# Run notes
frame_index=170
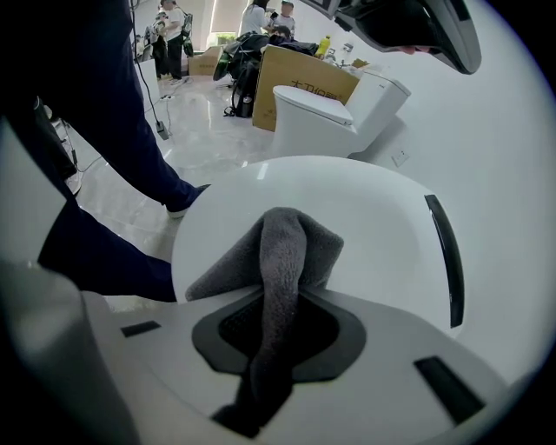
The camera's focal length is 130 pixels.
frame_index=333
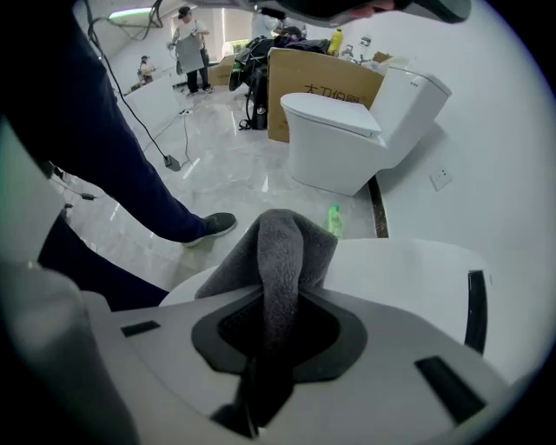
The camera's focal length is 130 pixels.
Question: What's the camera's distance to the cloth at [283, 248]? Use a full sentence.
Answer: The camera is separated from the cloth at [283, 248] by 10.0cm.

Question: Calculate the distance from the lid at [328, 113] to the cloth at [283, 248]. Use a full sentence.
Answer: The distance from the lid at [328, 113] to the cloth at [283, 248] is 56.0cm.

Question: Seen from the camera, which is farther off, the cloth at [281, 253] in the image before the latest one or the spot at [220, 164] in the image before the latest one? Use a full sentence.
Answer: Of the cloth at [281, 253] in the image before the latest one and the spot at [220, 164] in the image before the latest one, the more distant from the viewpoint is the spot at [220, 164] in the image before the latest one.

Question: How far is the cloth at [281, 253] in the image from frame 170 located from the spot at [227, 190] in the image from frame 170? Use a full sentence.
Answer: Going straight from the cloth at [281, 253] in the image from frame 170 to the spot at [227, 190] in the image from frame 170 covers 10.6cm.

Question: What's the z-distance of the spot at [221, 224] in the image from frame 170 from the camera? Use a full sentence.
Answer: The camera is separated from the spot at [221, 224] in the image from frame 170 by 14.1cm.

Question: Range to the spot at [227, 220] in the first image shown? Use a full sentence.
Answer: From where the picture was taken, the spot at [227, 220] in the first image shown is about 14.5cm away.

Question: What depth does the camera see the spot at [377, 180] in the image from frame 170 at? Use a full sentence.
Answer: Relative to the camera, the spot at [377, 180] in the image from frame 170 sits at a depth of 20.4cm.

